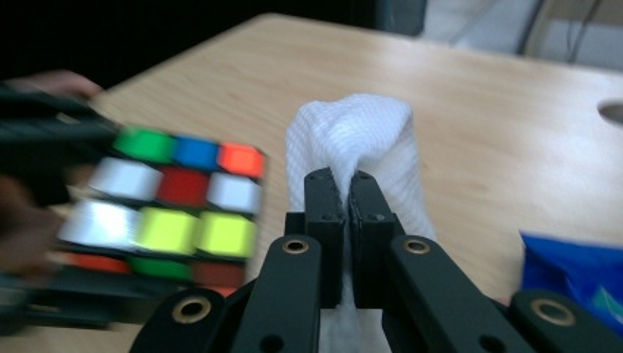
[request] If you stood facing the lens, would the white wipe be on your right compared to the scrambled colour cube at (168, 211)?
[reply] no
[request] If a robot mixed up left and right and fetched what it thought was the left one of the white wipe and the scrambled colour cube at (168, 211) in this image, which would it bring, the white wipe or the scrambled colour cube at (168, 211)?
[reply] the white wipe
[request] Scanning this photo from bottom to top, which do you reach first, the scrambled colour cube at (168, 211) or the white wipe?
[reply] the scrambled colour cube
